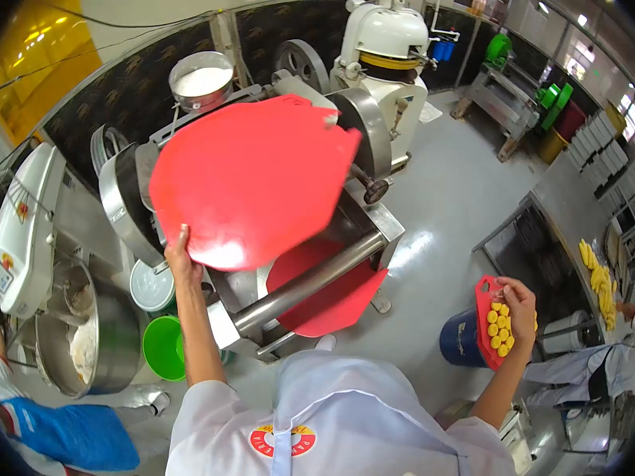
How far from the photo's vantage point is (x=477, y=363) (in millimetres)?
1033

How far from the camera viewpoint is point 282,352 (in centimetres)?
134.8

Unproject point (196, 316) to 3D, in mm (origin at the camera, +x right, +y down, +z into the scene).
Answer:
(-228, 150, 402)

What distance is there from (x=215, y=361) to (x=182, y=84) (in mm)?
921

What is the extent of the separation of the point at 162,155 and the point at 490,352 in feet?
4.684

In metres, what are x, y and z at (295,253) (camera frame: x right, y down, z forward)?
(-0.099, 0.070, 1.103)

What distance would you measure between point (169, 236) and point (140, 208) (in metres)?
0.344

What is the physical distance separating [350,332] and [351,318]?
39.7 centimetres

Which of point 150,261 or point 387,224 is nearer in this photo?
point 150,261

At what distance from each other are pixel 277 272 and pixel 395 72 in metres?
1.262

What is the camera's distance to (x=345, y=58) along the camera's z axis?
104.9 centimetres

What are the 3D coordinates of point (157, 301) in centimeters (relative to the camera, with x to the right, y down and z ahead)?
(-69.3, 28.1, 86.8)

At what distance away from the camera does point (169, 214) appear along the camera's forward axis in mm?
442

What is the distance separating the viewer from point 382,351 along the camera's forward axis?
108.0 cm

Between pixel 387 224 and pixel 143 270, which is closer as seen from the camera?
pixel 387 224

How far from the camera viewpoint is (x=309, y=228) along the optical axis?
1.604 ft

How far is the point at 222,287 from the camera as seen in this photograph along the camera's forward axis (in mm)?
1050

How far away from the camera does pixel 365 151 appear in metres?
0.781

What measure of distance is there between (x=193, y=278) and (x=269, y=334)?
0.660 m

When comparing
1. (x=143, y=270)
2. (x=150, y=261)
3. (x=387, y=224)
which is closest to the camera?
(x=150, y=261)

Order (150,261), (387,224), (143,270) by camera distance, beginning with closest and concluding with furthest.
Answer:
(150,261) → (387,224) → (143,270)

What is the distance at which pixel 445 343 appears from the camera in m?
1.208
